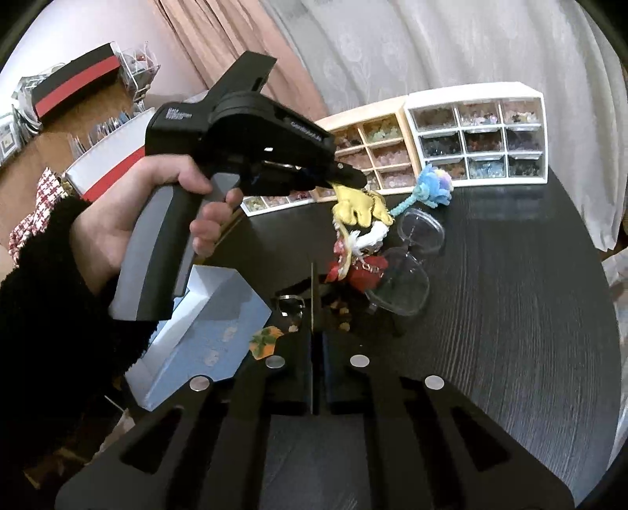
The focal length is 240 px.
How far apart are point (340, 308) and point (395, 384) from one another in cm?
14.8

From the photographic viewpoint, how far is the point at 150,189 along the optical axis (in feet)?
0.398

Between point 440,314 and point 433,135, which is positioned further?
point 433,135

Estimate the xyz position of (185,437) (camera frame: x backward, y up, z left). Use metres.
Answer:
(-0.041, -0.047, 0.033)

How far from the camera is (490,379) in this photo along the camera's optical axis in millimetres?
110

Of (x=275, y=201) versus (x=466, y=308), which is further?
(x=275, y=201)

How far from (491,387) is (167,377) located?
23.7 centimetres

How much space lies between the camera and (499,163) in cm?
22.1

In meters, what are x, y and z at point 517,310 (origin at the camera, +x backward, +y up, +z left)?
(-0.130, -0.043, -0.153)

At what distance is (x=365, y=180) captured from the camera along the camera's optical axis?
219 mm

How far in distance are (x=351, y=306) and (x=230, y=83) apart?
0.677 ft

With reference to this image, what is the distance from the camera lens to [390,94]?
2.093 feet

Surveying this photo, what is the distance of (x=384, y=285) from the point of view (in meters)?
0.213

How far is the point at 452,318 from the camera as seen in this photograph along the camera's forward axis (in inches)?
6.22

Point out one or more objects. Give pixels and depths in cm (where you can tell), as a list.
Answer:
- red charm (362,275): 20.5 cm
- yellow soft-leather charm (359,205): 19.5 cm
- white charm (373,237): 19.1 cm
- black wood-grain counter (511,314): 13.2 cm
- open clear plastic clamshell case (408,282)
- thin gold-edged card (313,290)

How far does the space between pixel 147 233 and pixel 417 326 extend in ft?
0.643

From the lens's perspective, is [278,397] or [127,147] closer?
[278,397]

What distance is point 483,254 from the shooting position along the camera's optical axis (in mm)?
182
